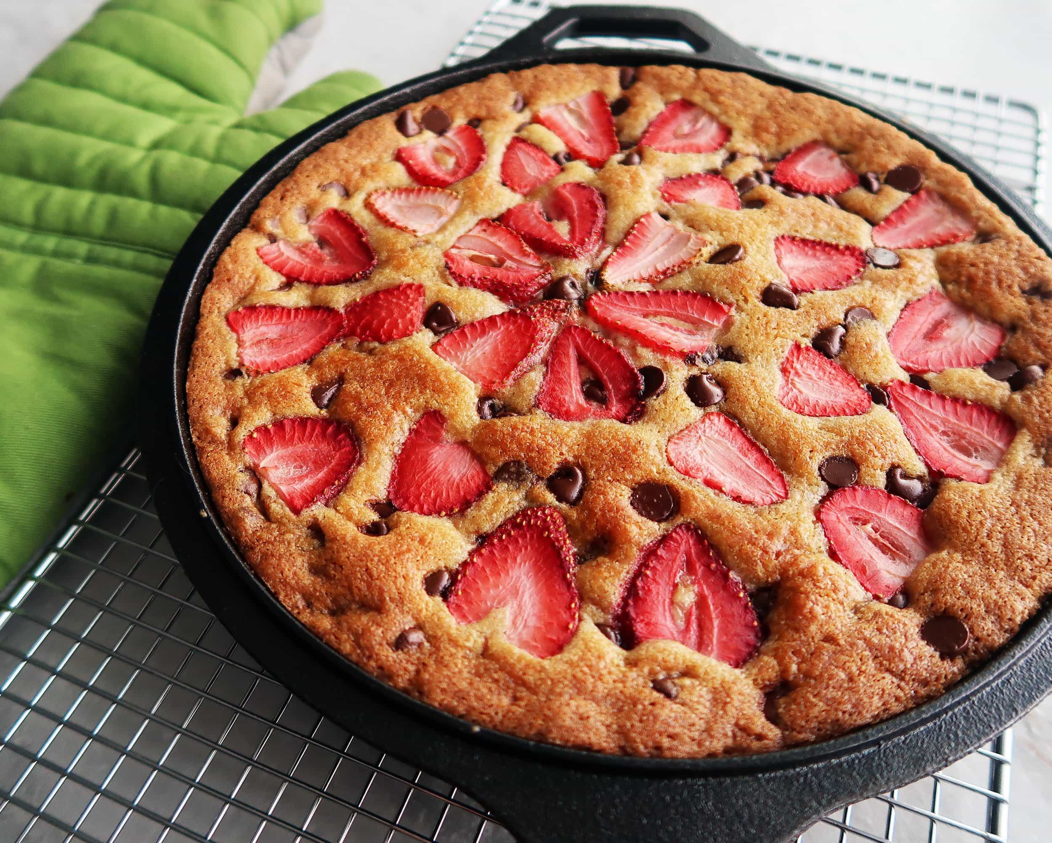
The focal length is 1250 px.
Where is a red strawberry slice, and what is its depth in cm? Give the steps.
Location: (523, 582)
Edges: (518, 513), (531, 654)
Size in pixels = √((531 - 518)² + (654 - 513)²) = 142 px
Physical size ≈ 3.4 cm
Depth = focal length · physical size / size in pixels = 1250 · 3.4 / 142 = 29.9 cm
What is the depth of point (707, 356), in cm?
34.0
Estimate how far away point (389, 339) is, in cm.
34.3
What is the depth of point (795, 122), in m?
0.394
